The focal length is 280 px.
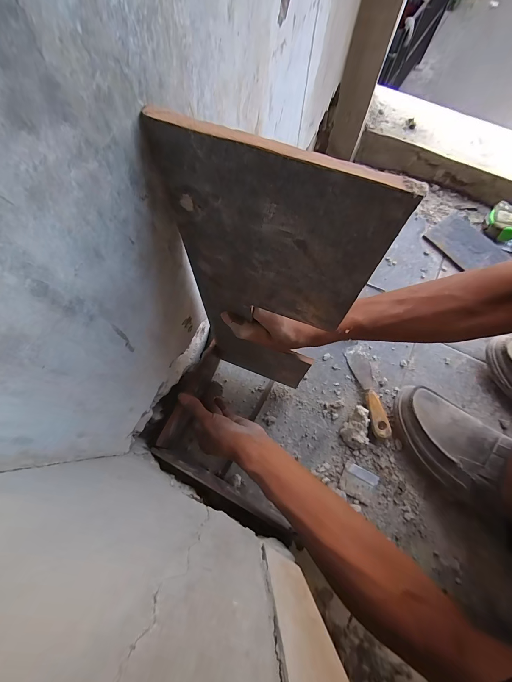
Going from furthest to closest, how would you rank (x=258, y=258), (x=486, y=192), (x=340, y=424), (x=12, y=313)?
(x=486, y=192)
(x=340, y=424)
(x=258, y=258)
(x=12, y=313)

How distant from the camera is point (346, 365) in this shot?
1.642 feet

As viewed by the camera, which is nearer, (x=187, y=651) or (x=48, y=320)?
(x=187, y=651)

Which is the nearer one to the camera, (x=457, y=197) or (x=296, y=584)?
(x=296, y=584)

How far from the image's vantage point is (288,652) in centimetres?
12.6

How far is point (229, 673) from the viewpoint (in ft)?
0.32

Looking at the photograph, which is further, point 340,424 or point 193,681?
point 340,424

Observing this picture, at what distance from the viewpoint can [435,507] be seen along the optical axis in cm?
42.1

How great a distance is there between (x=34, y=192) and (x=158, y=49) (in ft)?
0.31

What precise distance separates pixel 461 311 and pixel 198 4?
32.3cm

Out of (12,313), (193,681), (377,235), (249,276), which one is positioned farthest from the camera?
(249,276)

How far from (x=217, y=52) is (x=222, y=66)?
1.0 centimetres

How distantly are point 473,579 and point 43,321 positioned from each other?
58.7cm

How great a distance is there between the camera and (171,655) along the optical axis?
9.3 cm

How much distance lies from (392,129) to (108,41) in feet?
2.34

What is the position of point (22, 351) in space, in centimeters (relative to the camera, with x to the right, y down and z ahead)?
(-11.2, 0.5, 13.3)

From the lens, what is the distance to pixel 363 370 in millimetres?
489

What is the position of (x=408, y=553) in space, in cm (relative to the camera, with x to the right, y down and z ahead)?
(22.0, 30.7, 40.1)

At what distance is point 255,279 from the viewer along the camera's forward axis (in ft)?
0.75

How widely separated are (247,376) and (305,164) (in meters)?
0.41

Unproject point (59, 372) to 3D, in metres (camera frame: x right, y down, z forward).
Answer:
(-0.113, 0.018, 0.160)

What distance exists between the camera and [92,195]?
13.7 cm

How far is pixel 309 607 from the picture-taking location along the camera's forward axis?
18.5cm
